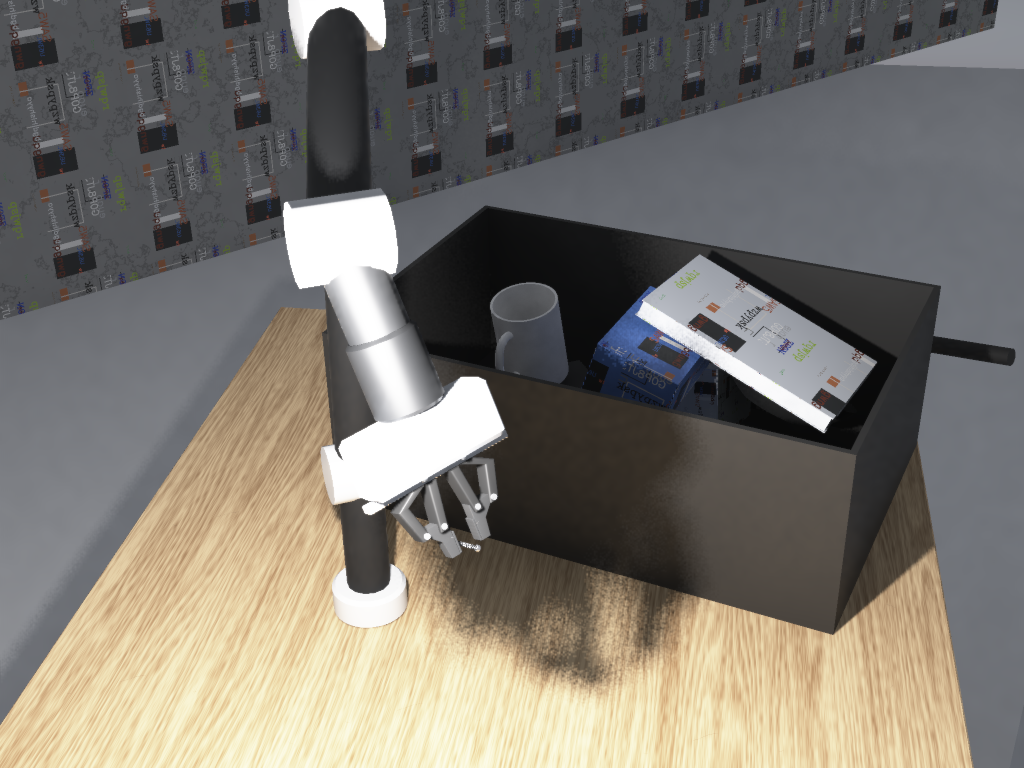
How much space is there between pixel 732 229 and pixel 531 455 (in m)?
3.12

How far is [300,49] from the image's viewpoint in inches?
42.85

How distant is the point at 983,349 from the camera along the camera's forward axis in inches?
66.72

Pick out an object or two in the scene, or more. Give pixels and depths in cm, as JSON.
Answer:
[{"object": "mug", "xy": [529, 337], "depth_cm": 163.0}]

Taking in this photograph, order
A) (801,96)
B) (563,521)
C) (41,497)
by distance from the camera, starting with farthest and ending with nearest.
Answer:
(801,96) → (41,497) → (563,521)

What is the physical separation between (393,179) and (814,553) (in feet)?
11.35

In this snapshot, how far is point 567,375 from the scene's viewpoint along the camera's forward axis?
5.641 feet

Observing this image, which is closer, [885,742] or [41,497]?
[885,742]

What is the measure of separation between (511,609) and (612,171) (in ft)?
11.90

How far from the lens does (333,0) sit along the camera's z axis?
1062mm

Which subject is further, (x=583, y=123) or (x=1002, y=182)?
(x=583, y=123)

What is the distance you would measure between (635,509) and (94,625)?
0.58 m

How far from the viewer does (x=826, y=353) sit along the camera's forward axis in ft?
5.16

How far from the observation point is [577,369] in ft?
5.68

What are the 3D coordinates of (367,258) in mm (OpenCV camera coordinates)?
(-96, -84, 920)

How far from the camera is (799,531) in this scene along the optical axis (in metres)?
1.38

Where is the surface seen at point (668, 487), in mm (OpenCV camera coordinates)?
(162, 107, 1424)

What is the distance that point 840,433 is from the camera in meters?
1.75
